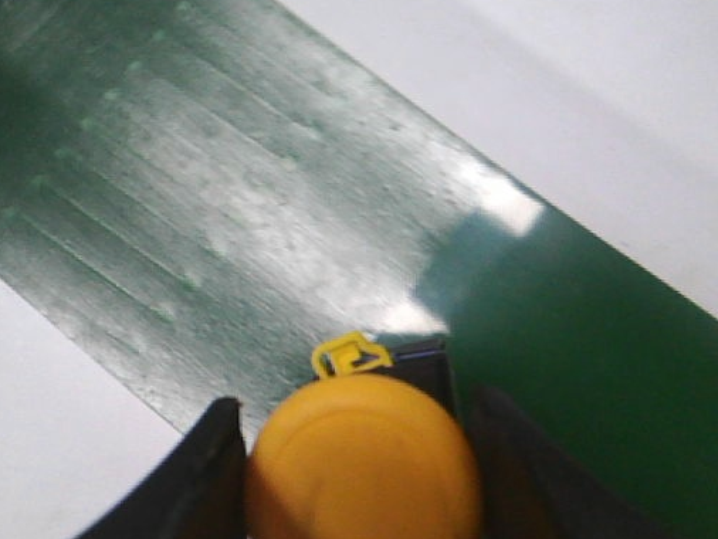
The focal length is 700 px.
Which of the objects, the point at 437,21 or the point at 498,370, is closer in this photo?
the point at 498,370

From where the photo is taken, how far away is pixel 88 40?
0.28 metres

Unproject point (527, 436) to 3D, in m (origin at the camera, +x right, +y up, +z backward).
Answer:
(0.023, -0.023, -0.096)

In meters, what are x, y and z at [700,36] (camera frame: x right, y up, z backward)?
(0.159, 0.109, -0.328)

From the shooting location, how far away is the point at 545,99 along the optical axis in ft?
1.08

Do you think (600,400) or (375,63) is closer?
(600,400)

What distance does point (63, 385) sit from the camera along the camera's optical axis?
0.33m

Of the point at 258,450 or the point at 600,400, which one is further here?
the point at 600,400

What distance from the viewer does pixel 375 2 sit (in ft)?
1.12

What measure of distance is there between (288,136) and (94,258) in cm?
8.7

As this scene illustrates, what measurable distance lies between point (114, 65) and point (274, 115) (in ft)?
0.22

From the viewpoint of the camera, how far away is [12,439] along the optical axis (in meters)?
0.33

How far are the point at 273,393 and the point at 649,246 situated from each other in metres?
0.18

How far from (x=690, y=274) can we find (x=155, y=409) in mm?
235

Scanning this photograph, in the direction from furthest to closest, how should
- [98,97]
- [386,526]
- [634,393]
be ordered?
[98,97] > [634,393] > [386,526]

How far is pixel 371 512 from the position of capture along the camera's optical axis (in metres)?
0.09

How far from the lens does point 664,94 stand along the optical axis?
1.071ft

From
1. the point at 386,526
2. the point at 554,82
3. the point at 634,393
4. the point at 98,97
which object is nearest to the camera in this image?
the point at 386,526

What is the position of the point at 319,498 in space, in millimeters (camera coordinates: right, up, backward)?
(-5, -31, -95)

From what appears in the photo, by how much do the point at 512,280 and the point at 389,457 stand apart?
165 millimetres

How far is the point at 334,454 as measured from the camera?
0.315 feet

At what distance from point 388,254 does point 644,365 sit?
0.10 m

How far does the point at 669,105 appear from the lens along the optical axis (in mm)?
326
